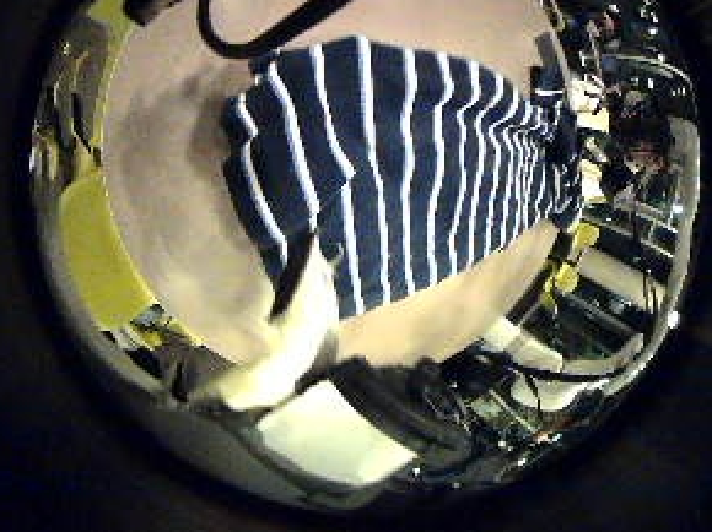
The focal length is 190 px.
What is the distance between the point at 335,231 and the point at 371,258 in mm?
42

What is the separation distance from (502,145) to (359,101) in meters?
0.164

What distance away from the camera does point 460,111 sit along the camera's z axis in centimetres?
9.6

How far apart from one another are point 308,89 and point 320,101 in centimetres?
1.1

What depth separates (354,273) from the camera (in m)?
0.165

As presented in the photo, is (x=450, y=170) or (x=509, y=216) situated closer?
(x=450, y=170)

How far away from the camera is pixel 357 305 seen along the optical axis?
18.7 cm

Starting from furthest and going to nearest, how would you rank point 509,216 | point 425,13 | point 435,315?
point 435,315 → point 509,216 → point 425,13

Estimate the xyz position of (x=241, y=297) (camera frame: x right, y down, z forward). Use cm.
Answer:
(-10.5, 3.8, 17.0)

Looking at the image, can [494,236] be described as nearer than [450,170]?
No

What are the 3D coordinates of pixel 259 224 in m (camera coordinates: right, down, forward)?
(-0.055, -0.020, 0.099)

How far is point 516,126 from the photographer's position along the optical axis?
0.115 m

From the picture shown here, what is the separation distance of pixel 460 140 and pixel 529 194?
19.6 centimetres

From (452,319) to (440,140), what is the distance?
29.5 centimetres

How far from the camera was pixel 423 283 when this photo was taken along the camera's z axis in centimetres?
20.2

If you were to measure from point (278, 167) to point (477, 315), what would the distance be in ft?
1.367

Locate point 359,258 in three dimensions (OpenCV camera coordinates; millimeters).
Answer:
(3, -6, 160)

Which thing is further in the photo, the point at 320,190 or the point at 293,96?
the point at 320,190

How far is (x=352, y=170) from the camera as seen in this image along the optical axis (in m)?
0.104

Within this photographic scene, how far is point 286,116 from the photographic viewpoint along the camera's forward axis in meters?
0.068

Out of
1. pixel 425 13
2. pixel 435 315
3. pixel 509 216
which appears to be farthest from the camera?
pixel 435 315

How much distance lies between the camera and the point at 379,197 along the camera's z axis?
5.16 inches

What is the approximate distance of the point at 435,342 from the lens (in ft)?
1.118
